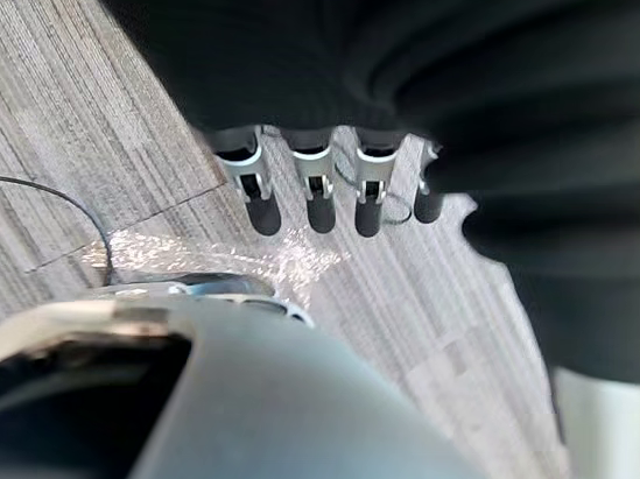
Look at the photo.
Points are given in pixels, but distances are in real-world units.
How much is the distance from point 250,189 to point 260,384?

About 8.7 cm, straight-line.

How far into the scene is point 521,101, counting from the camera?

Somewhere near 5.2 cm.

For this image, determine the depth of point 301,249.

It's 63.0 cm away.

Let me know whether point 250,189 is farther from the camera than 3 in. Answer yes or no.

yes

